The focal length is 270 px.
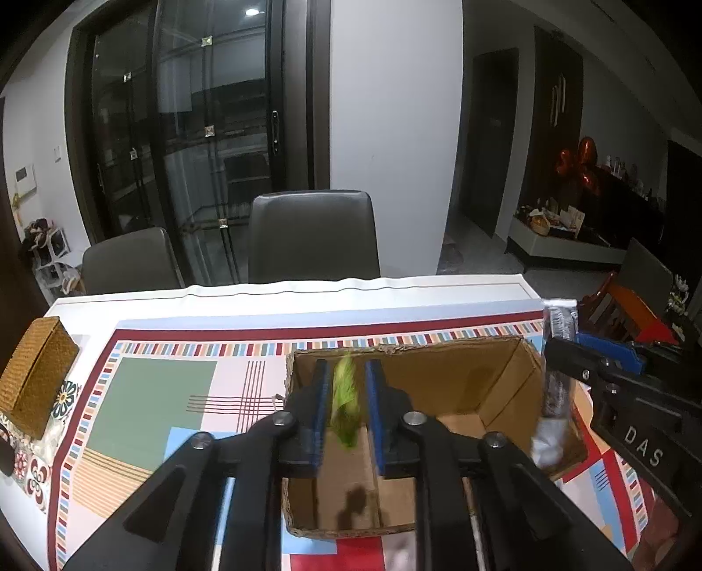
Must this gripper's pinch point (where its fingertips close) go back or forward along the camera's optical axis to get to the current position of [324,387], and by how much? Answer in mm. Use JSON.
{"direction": "back", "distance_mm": 35}

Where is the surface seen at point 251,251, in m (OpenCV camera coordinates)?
(-0.288, -0.139, 0.762)

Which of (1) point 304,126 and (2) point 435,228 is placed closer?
(1) point 304,126

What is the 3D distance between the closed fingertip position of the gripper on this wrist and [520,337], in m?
0.199

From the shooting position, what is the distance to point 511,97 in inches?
65.25

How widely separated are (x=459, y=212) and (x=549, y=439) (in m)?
3.444

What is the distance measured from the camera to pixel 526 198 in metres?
1.914

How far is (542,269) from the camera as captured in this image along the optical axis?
2047 mm

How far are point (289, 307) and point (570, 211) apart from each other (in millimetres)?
2669

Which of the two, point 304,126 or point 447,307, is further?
point 304,126

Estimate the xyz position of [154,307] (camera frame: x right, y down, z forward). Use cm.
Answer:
(-42.9, 2.0, 48.8)

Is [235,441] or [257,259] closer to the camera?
[235,441]

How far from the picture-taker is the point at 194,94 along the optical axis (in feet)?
2.799

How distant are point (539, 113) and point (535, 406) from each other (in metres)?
2.487

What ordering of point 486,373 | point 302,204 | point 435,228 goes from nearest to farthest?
point 486,373 < point 302,204 < point 435,228

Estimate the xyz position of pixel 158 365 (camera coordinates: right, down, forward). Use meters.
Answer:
(-0.323, 0.113, 0.368)

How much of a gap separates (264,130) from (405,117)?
2.103ft

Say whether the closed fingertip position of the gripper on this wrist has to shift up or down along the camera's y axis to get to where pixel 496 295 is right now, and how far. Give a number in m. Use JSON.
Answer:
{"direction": "up", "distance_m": 0.041}

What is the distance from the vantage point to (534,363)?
212 millimetres

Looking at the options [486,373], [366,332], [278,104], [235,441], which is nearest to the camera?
[235,441]

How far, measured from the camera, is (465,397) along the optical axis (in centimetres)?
28.6

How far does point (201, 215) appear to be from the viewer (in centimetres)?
127.5

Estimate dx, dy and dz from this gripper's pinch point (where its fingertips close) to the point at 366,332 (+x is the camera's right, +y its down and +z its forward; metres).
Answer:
(0.031, 0.022, 0.316)

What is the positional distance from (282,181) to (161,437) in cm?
119.1

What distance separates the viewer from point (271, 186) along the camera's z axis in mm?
1200

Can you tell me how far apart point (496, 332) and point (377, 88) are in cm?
103.8

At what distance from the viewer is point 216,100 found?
0.902 meters
